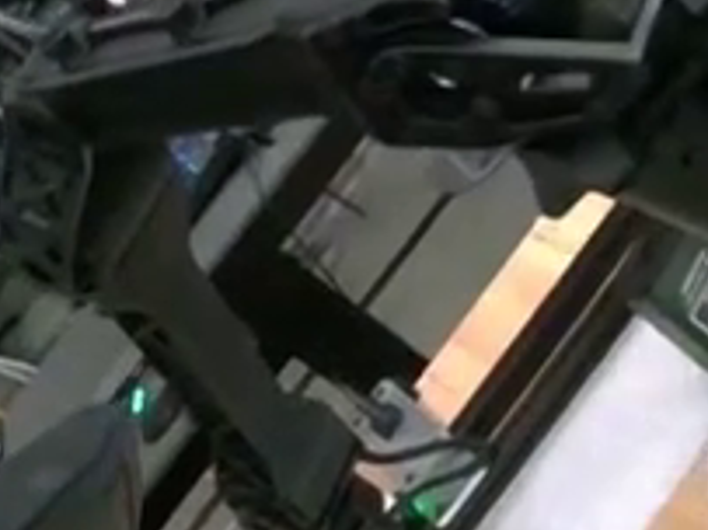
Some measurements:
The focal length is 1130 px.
[INFO] distance from camera to the surface at (x=437, y=200): 316.8 cm.
[INFO] viewer distance to the surface at (x=305, y=12): 32.4 cm.
[INFO] closest to lens, the surface at (x=392, y=266) or the surface at (x=702, y=413): The surface at (x=702, y=413).
[INFO] the surface at (x=305, y=12) to the surface at (x=636, y=162) dist: 10.3 cm.
[INFO] the surface at (x=636, y=162) distance from lens: 29.1 cm.
